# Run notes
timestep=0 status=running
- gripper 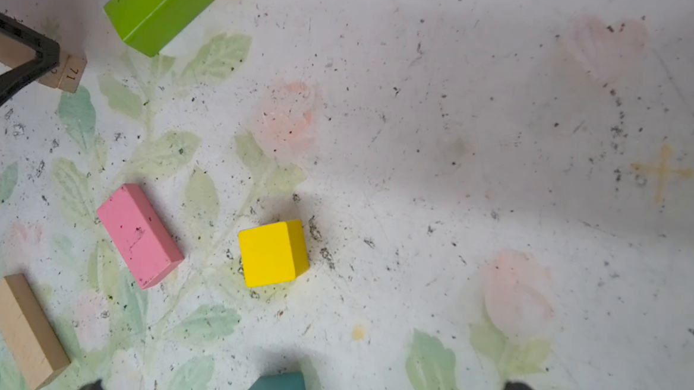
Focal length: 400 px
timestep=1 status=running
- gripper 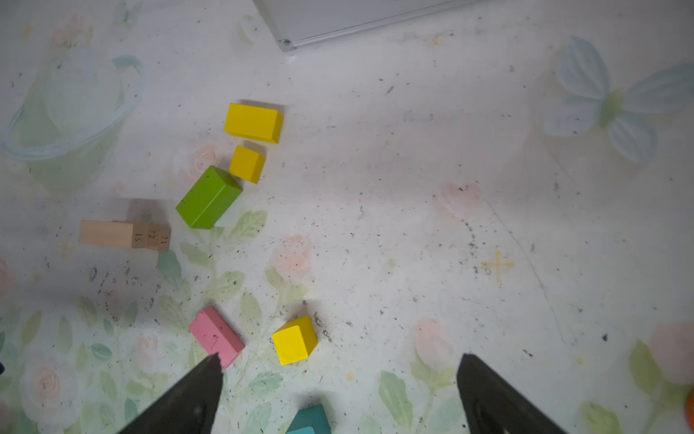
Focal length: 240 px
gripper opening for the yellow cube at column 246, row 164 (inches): 1.3
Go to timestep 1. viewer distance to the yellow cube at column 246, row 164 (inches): 10.3
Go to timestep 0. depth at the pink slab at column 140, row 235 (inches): 10.1
